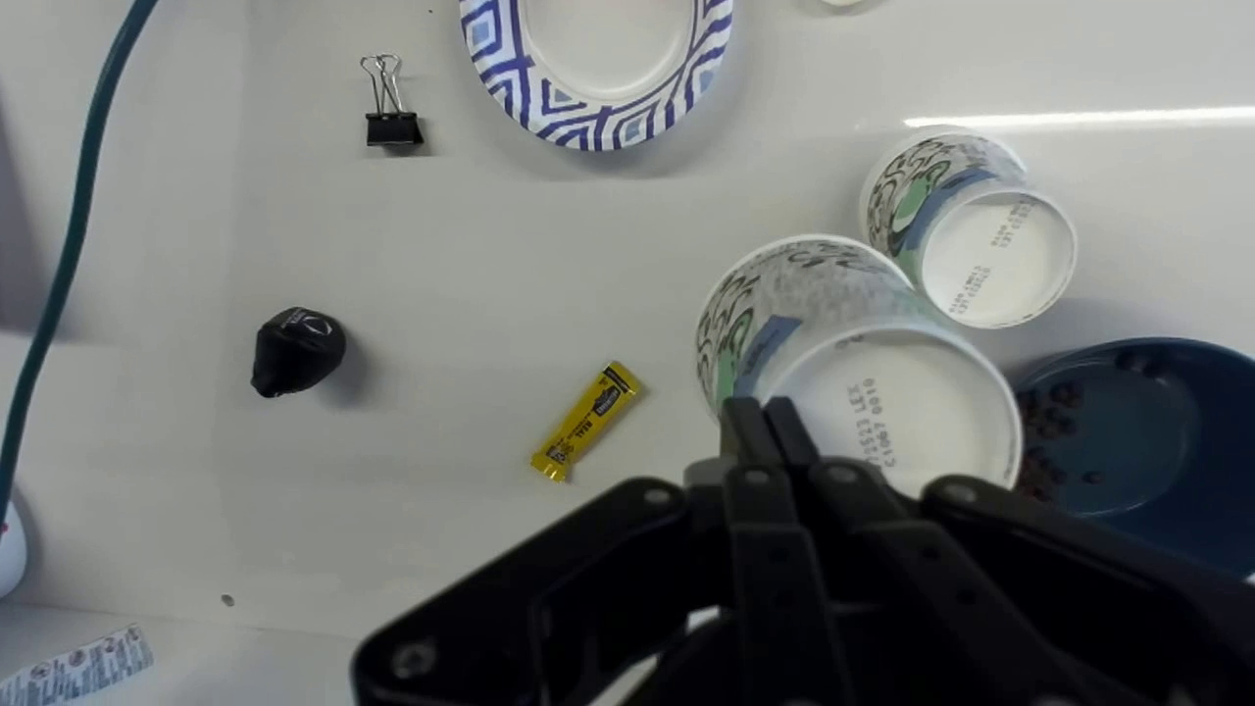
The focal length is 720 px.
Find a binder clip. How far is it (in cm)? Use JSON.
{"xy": [389, 124], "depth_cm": 45.7}
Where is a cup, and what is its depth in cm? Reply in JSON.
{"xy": [978, 236], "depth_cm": 30.6}
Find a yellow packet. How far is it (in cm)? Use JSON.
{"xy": [612, 390], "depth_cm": 50.3}
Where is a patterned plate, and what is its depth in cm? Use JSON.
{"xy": [555, 109], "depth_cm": 42.2}
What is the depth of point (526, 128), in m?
0.418
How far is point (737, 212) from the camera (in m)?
0.448
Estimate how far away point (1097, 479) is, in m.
0.466
